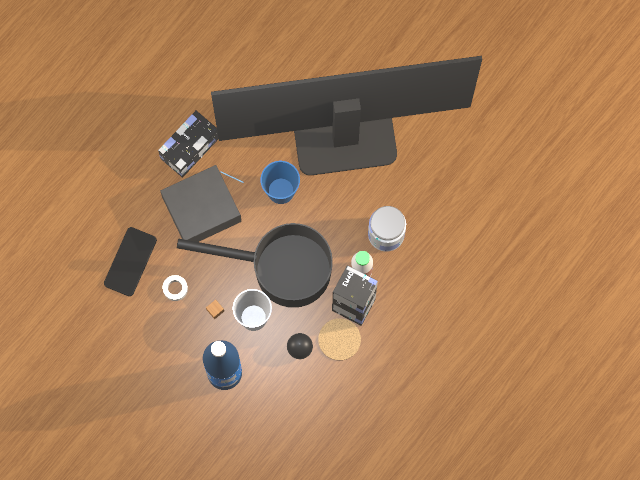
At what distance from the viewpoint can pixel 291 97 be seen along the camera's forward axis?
4.38 m

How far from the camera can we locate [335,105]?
175.17 inches

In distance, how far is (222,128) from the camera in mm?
4535

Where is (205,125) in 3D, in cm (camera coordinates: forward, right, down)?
(465.5, -25.1, -25.1)

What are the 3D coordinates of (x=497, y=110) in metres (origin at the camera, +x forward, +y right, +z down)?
(4.739, 0.396, -0.289)

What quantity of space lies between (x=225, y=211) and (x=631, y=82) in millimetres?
958

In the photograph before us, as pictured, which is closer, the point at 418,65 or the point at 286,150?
the point at 418,65

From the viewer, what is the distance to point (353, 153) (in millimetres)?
4706

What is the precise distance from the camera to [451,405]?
15.057 ft

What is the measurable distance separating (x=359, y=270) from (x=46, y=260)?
2.276 feet

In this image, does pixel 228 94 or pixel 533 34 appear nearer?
pixel 228 94

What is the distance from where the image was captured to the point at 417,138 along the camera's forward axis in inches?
185.98

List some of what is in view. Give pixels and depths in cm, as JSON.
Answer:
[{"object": "box", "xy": [354, 295], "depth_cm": 443.3}, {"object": "phone", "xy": [130, 261], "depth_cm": 465.2}]

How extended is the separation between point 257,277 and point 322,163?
1.053 ft

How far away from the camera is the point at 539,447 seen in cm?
456.9

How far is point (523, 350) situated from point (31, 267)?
1.09 meters

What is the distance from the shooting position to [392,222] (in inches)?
179.77

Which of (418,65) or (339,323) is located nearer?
(418,65)
